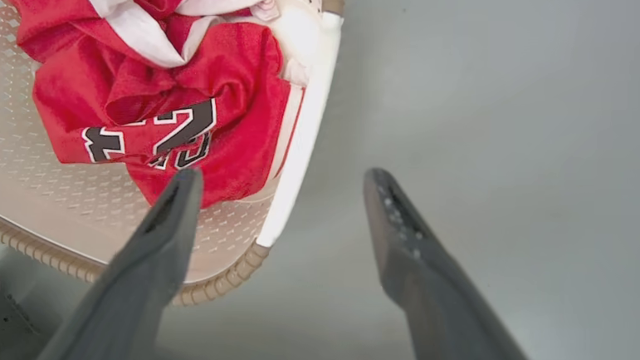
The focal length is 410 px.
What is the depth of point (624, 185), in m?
0.292
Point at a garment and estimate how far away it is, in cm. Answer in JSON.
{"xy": [163, 92], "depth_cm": 32.4}
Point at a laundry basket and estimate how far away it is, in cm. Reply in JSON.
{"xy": [63, 211], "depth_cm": 32.2}
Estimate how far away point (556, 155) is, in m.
0.304
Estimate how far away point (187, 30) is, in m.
0.331
